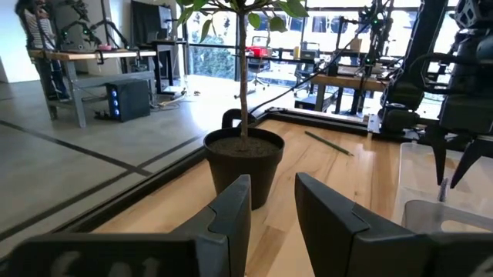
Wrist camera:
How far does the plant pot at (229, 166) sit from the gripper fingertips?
22.7 centimeters
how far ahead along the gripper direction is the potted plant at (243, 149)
25.6 centimeters
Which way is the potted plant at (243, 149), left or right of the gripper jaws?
left
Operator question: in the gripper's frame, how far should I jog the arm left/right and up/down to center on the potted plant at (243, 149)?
left by 1.9 centimeters, down by 8.6 centimeters
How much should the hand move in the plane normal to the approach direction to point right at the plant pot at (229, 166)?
left by 3.6 centimeters, down by 9.0 centimeters
